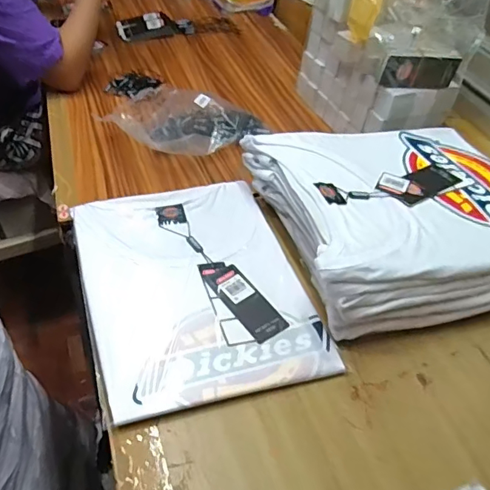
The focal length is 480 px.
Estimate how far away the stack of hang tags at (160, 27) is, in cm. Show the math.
Endpoints: (116, 30), (192, 21)
Actual span ≈ 18.8 cm
Apparent span = √((192 - 116)² + (30 - 21)²) = 77 px
Depth = focal length × actual span / apparent span = 480 × 18.8 / 77 = 117.2 cm
